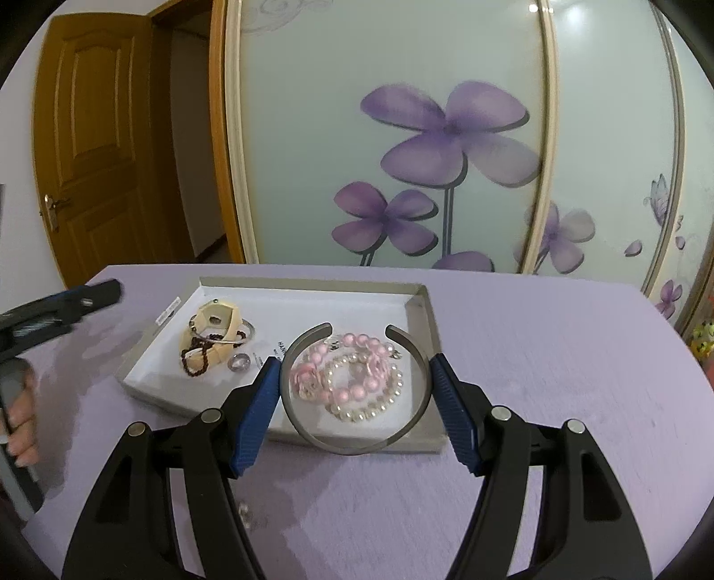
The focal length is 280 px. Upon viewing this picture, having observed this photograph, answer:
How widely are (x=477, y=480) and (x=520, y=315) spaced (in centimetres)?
21.8

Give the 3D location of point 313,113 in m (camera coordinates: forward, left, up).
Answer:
(0.557, 0.104, 0.422)

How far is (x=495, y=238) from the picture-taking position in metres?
0.685

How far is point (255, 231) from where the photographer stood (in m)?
0.742

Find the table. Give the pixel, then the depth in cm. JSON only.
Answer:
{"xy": [558, 357], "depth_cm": 23.2}

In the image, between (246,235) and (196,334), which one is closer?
(196,334)

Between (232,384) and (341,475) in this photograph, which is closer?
(341,475)

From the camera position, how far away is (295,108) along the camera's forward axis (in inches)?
21.67

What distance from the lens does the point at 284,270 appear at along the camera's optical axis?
39.9 centimetres

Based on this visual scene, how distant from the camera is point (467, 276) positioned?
1.232ft

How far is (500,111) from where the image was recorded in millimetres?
498

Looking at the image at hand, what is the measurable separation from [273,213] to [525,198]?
2.262ft

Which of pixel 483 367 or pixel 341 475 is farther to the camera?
pixel 483 367

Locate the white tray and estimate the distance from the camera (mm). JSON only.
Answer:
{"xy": [308, 286], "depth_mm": 323}

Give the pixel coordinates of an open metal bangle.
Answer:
(312, 430)

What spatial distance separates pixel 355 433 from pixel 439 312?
17.8cm

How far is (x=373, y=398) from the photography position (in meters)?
0.203

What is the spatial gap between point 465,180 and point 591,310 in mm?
446

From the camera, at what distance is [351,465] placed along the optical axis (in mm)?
162

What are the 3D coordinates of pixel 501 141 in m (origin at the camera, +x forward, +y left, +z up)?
(0.541, -0.360, 0.368)
